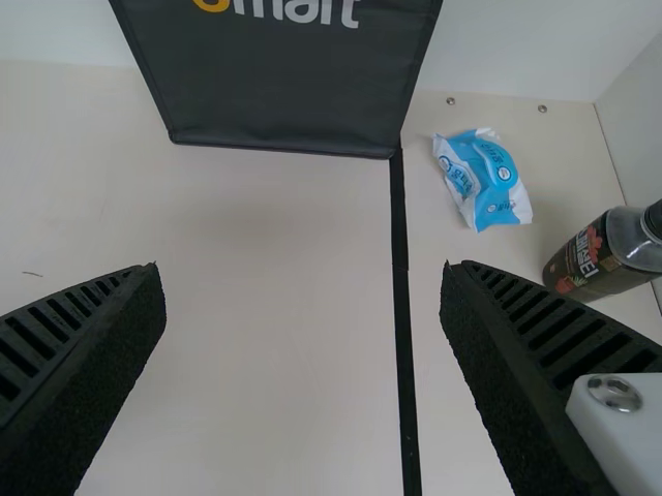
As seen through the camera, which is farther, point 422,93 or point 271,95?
point 422,93

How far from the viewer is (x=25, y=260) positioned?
446 mm

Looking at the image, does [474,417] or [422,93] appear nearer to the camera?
[474,417]

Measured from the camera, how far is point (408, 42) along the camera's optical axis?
39.0 centimetres

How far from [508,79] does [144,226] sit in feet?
1.74

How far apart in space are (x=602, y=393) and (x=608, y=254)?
37.9cm

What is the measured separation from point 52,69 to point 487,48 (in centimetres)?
60.0

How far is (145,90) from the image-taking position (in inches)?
21.99

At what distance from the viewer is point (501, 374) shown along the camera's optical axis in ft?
0.26

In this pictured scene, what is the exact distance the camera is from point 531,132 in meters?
0.58

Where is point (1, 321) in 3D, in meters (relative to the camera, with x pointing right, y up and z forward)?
(-0.065, -0.015, 0.079)

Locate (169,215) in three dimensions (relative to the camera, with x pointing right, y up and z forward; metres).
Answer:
(-0.193, 0.038, 0.480)

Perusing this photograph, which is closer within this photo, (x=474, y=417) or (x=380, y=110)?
(x=474, y=417)

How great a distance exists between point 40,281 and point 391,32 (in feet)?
1.47

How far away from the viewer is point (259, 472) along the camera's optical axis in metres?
0.38

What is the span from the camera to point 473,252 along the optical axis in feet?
1.61

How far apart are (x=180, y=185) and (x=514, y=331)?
48.2 cm

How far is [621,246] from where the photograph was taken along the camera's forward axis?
36.4cm

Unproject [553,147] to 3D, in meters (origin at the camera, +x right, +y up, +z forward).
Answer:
(0.314, 0.142, 0.569)

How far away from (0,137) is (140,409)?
39.8 cm

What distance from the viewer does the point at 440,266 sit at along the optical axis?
0.48m

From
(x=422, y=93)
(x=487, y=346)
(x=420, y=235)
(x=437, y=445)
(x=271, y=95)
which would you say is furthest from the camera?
(x=422, y=93)

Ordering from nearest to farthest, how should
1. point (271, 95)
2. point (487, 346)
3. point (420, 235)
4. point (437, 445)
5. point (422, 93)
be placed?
point (487, 346) < point (437, 445) < point (271, 95) < point (420, 235) < point (422, 93)
